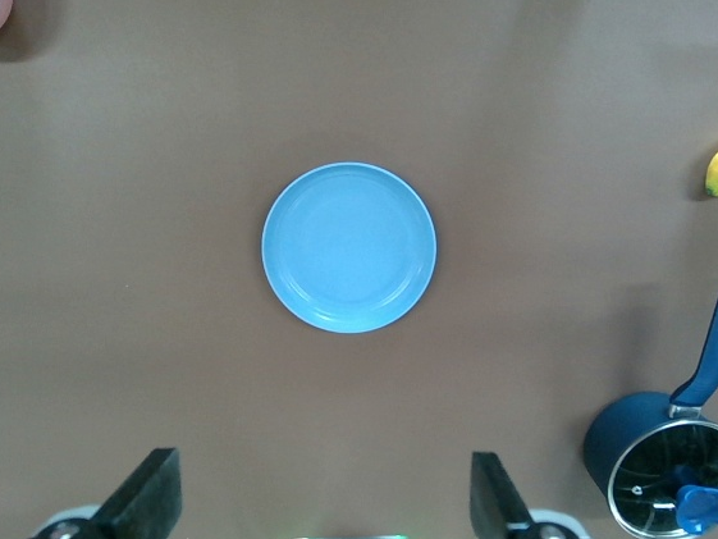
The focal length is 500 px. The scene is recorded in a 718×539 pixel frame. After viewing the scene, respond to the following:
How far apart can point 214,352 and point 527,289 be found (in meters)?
0.398

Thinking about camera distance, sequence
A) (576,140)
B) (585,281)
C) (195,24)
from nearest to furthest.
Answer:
1. (195,24)
2. (576,140)
3. (585,281)

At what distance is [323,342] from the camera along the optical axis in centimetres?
62.0

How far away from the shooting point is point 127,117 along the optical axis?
1.812ft

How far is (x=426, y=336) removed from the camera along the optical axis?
620 millimetres

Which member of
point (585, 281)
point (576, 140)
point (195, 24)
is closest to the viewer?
point (195, 24)

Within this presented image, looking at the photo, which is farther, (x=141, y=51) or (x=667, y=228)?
(x=667, y=228)

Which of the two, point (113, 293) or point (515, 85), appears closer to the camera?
point (515, 85)

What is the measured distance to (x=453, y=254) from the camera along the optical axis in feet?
1.956

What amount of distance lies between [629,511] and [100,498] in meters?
0.697

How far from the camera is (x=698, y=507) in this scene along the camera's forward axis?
21.70 inches

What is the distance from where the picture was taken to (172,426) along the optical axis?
645 millimetres

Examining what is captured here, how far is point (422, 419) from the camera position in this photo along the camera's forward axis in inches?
25.53

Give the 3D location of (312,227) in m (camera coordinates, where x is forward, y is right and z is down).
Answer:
(0.580, -0.054, -0.049)

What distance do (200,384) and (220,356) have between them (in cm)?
4.9

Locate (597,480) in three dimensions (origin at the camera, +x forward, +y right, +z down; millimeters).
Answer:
(626, 308, 273)

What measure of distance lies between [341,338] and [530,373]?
0.819ft

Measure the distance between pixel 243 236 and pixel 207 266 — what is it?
0.058 m

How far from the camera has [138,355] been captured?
0.620 meters

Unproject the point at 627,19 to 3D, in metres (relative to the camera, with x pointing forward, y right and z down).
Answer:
(0.536, 0.290, -0.270)

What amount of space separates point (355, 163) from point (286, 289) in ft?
0.551

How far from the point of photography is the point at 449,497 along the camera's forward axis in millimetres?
679
